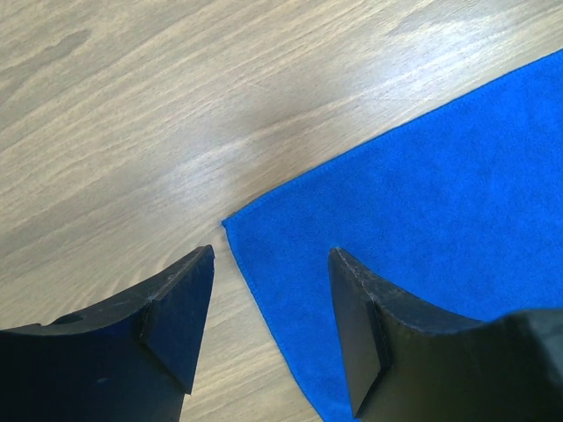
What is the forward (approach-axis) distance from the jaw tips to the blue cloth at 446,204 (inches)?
About 3 inches.
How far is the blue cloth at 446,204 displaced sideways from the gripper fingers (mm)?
Right: 127 millimeters.
